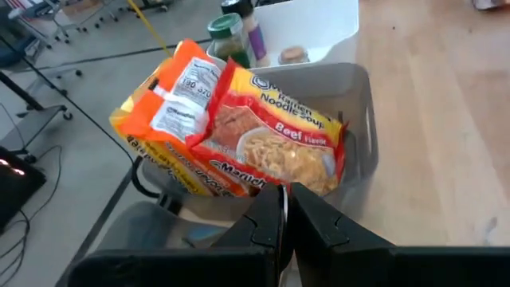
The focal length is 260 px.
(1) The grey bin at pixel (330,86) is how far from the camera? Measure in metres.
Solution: ~0.259 m
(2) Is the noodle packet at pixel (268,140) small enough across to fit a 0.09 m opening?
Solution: no
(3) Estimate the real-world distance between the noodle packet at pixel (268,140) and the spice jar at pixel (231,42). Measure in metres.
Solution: ~0.167 m
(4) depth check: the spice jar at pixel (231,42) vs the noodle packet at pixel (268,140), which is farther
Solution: the spice jar
